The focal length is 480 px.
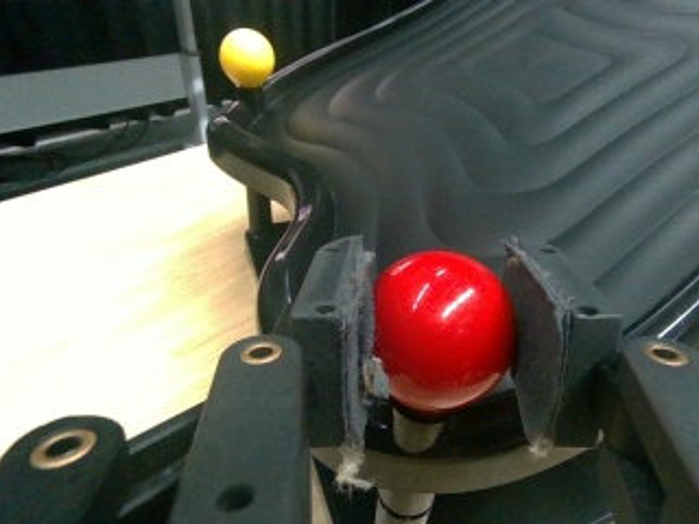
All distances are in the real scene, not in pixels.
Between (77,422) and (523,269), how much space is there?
0.256 ft

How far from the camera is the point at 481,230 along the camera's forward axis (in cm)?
18.6

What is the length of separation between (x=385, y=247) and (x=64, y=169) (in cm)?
192.3

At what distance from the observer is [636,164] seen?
181 millimetres

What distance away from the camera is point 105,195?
0.423 metres

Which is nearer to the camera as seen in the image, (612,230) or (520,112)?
(612,230)

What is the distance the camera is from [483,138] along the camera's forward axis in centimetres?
22.0

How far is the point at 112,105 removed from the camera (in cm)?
163.6

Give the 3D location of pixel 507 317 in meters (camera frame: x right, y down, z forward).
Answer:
(0.032, 0.011, 0.093)

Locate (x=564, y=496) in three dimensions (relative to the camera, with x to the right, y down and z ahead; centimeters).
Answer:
(9.5, 10.4, 20.1)

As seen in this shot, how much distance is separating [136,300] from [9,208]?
0.177 meters

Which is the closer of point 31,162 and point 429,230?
point 429,230

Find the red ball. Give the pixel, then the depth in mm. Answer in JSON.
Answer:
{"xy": [442, 330], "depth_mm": 88}

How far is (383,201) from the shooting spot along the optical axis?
214mm

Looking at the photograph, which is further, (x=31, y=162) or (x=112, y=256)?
(x=31, y=162)

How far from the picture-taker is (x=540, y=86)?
0.763ft

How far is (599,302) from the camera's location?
7.6cm

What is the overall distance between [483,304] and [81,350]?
0.258m
